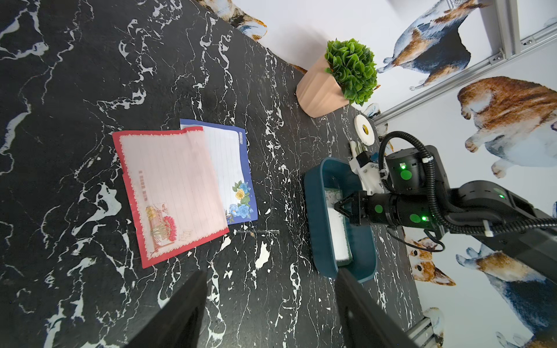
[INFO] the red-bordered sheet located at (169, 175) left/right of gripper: left
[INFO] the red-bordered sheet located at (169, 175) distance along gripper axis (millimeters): 177
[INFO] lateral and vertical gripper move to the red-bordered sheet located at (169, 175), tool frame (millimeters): 144 left and 42 down
